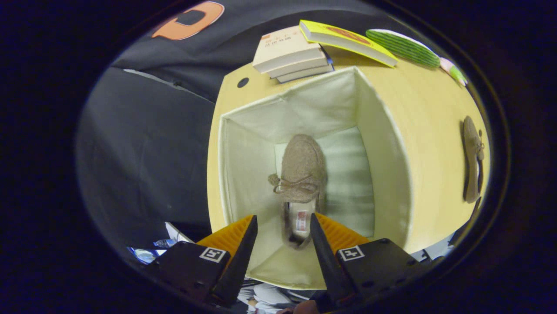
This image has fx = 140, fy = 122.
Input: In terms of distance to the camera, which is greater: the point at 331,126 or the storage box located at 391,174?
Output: point at 331,126
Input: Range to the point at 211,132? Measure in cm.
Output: 46.4
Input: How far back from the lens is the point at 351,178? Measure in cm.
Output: 25.0
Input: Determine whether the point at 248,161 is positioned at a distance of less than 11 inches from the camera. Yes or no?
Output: Yes.
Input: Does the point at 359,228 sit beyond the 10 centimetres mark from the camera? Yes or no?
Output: Yes.
